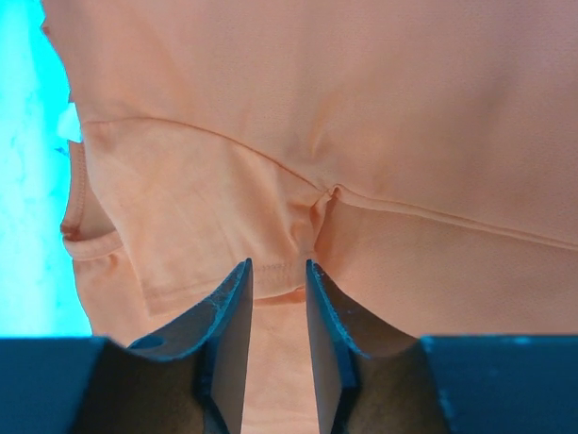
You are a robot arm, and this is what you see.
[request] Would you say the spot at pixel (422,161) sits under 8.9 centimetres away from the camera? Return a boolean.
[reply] False
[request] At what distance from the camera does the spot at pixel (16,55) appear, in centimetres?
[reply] 28.5 centimetres.
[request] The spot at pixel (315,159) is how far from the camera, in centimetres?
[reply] 18.5 centimetres.
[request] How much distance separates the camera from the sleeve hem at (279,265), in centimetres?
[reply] 19.9 centimetres.
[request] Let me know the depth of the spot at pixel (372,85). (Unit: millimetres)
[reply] 165 millimetres.
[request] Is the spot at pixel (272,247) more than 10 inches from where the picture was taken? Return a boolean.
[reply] False
